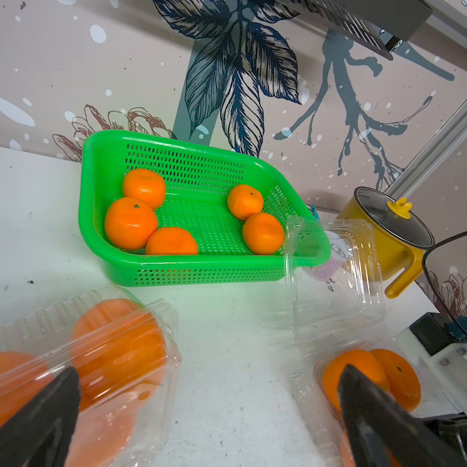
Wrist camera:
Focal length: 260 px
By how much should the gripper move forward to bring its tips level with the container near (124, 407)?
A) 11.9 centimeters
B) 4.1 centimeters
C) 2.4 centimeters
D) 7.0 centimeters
B) 4.1 centimeters
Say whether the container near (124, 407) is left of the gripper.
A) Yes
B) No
A) Yes
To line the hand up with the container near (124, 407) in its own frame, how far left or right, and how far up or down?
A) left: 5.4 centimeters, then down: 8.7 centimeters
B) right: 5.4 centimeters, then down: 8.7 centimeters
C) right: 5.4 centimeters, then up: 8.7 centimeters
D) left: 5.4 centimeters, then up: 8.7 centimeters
A) left: 5.4 centimeters, then down: 8.7 centimeters
